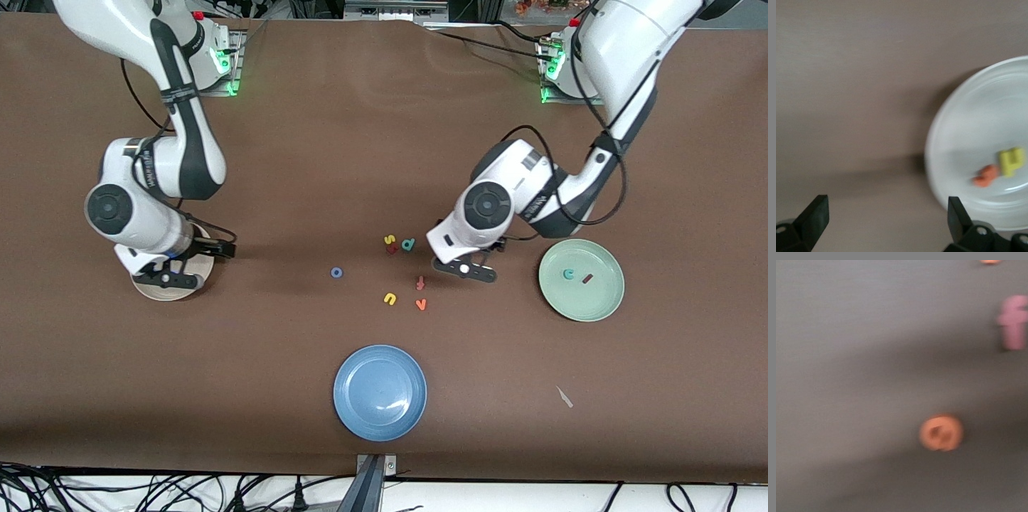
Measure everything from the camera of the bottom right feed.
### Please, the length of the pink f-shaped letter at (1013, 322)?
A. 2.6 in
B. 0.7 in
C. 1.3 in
C.

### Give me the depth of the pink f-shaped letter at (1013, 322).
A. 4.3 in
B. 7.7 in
B.

